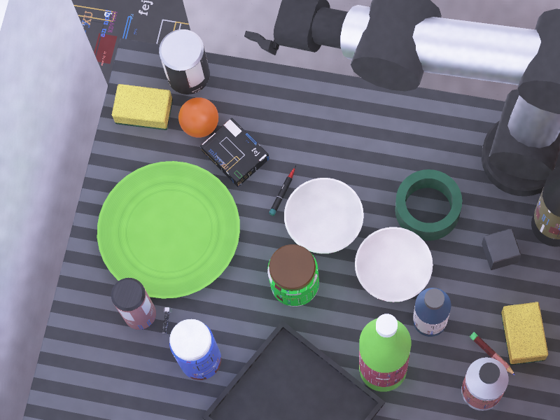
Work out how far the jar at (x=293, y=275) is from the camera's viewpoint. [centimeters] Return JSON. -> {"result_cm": 222}
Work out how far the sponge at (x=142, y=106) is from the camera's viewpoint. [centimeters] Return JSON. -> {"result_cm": 239}
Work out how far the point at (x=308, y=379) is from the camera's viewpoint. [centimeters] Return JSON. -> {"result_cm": 227}
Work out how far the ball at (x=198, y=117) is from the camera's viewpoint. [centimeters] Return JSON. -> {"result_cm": 235}
